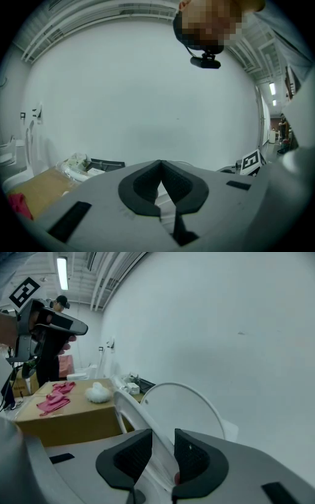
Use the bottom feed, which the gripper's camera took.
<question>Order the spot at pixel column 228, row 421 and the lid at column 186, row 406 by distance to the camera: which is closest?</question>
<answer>The lid at column 186, row 406 is nearer.</answer>
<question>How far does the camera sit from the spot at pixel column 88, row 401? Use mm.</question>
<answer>The camera is 409 millimetres from the spot at pixel column 88, row 401.</answer>
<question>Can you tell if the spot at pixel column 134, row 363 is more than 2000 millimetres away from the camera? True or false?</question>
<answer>false</answer>
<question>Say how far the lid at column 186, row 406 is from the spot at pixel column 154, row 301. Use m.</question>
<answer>My estimate is 0.84 metres.</answer>
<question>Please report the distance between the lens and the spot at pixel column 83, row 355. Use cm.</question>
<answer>Around 238 centimetres.</answer>
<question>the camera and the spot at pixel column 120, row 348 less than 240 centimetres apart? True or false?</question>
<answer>true</answer>
